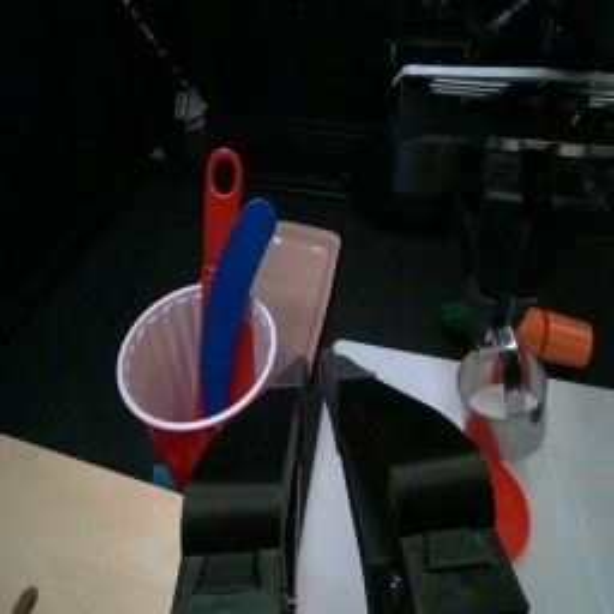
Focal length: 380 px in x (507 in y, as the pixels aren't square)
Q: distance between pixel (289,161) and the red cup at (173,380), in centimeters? Approximately 39.2 cm.
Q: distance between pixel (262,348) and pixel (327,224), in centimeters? Approximately 27.7 cm.
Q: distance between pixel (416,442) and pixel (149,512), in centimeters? Approximately 13.3 cm.
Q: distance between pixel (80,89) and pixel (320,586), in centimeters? Approximately 49.8 cm.
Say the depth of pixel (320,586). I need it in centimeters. Estimated at 24.4 cm.
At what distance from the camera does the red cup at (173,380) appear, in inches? Depth: 10.3 in.
